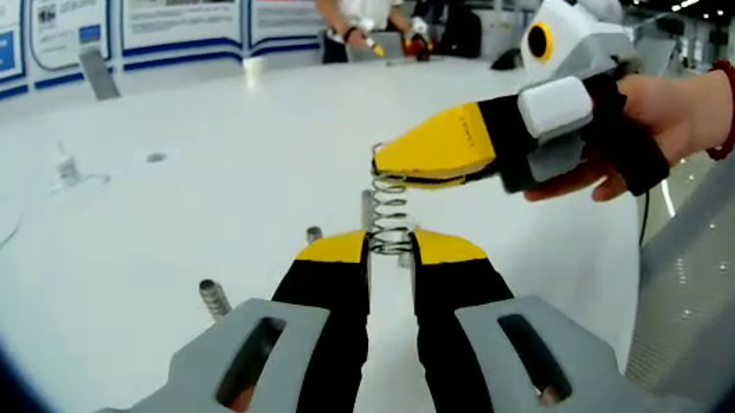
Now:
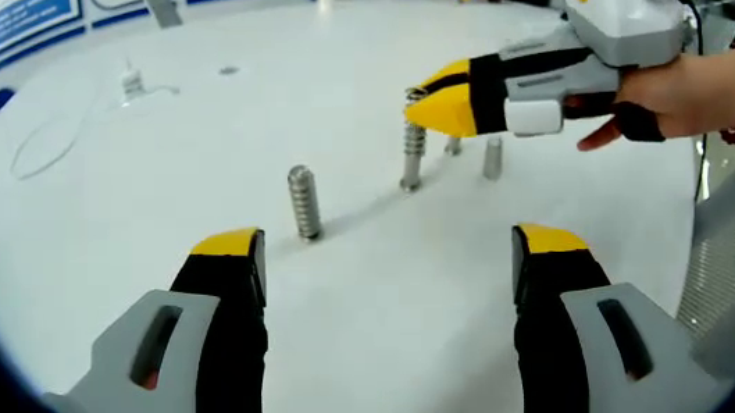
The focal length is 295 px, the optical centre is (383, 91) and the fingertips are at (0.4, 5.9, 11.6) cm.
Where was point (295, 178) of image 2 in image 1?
[206, 293]
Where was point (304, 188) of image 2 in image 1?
[215, 299]
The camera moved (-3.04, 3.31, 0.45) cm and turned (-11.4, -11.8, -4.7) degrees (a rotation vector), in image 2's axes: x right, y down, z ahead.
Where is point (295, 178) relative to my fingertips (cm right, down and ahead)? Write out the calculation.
In image 1: (206, 293)
Lens distortion: too large to triangulate
Depth by eye ≈ 15.3 cm
Right of the camera ≈ -4.9 cm
Down from the camera ≈ 4.8 cm
Offset = (right, down, depth) - fingertips = (-4.9, 4.8, 15.3) - (0.4, 5.9, 11.6) = (-5.3, -1.1, 3.7) cm
Is that point where the fingertips would close? no
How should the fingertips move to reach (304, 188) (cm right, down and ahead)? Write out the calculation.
In image 1: (215, 299)
Lens distortion: too large to triangulate
Depth by eye ≈ 15.7 cm
Right of the camera ≈ -4.4 cm
Down from the camera ≈ 5.5 cm
Offset = (right, down, depth) - fingertips = (-4.4, 5.5, 15.7) - (0.4, 5.9, 11.6) = (-4.8, -0.4, 4.1) cm
Is that point where the fingertips would close? no
